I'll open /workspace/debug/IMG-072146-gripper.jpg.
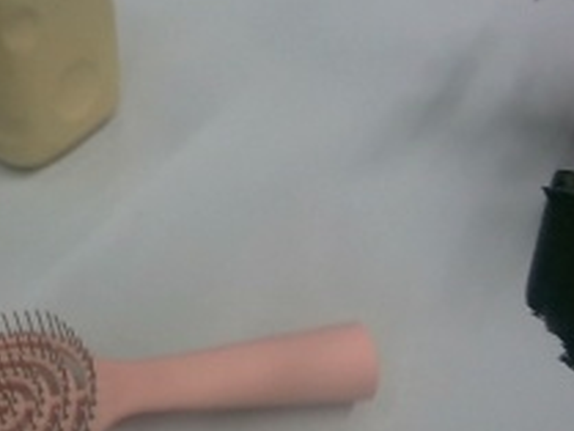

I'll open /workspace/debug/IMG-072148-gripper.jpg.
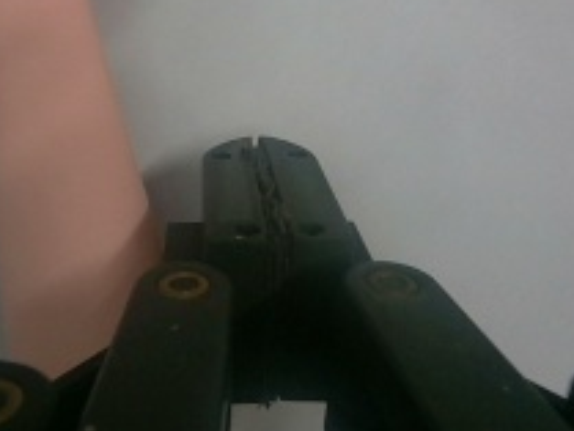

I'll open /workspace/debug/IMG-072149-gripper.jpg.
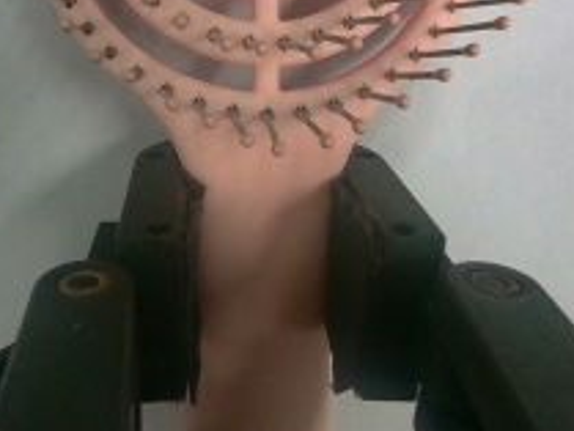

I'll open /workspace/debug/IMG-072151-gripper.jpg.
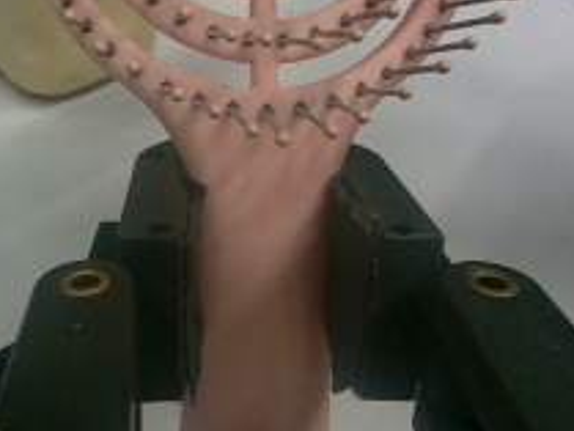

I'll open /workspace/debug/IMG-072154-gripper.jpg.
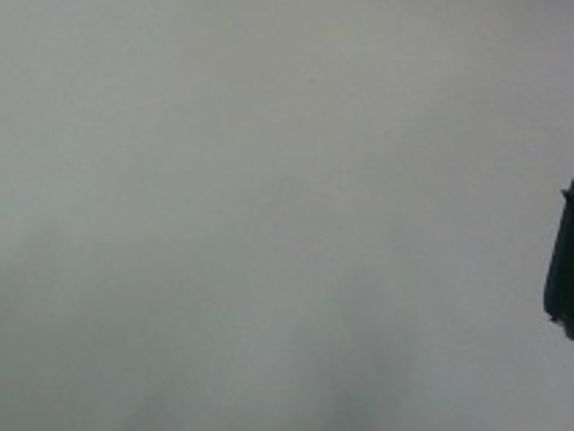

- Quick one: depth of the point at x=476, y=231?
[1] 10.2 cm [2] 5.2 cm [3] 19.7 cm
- 3
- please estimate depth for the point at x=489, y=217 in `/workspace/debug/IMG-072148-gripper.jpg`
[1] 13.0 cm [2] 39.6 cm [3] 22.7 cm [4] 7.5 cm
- 1
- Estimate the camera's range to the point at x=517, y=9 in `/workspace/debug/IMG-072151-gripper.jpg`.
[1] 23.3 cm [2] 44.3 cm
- 2
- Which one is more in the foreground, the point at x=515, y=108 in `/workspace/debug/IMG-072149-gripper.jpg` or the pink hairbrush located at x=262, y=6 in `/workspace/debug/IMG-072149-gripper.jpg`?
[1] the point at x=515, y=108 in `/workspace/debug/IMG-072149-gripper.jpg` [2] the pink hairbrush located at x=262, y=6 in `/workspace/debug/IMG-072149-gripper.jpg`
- 2
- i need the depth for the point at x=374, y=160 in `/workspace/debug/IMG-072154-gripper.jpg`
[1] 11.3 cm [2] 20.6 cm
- 2
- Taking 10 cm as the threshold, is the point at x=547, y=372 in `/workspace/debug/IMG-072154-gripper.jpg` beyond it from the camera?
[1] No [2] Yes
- 2
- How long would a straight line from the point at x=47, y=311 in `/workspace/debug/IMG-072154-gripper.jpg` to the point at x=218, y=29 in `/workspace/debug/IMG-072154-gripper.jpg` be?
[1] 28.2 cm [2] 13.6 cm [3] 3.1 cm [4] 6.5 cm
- 2
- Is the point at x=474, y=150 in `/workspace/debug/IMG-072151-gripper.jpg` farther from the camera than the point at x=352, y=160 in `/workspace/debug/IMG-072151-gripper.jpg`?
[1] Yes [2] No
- 1
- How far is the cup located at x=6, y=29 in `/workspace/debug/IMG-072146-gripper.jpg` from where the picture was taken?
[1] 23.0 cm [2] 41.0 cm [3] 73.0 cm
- 1
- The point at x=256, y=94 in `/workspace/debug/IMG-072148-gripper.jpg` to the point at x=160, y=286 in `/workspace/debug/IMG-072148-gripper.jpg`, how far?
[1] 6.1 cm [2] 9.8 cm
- 1
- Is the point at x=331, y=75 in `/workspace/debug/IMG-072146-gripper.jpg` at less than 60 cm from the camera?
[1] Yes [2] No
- 1
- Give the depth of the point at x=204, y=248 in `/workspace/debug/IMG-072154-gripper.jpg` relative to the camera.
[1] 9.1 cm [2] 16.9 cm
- 2
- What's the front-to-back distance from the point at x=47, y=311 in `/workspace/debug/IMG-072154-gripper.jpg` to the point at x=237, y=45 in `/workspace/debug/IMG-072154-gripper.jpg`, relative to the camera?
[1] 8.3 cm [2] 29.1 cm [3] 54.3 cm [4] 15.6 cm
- 1
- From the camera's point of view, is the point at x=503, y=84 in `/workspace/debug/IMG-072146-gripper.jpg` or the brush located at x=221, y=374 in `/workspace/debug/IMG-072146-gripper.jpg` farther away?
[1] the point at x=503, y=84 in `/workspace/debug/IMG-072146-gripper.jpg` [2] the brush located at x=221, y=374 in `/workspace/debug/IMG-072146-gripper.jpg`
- 1
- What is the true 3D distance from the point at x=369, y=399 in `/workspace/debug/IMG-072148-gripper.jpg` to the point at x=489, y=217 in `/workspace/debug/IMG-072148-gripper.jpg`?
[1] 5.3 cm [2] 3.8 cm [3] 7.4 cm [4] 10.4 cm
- 3
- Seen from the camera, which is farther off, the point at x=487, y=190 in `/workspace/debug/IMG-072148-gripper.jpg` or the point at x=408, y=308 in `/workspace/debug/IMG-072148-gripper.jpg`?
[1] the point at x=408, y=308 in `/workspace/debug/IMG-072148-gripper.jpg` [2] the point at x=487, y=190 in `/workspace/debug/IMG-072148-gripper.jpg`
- 2
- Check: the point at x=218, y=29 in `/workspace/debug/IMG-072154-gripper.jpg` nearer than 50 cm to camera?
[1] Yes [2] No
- 1
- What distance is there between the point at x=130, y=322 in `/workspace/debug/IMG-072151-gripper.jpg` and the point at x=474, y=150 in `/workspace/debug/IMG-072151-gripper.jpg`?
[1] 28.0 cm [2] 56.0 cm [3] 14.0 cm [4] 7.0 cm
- 1
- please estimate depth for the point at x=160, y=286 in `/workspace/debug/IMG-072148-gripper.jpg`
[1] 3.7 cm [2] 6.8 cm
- 2
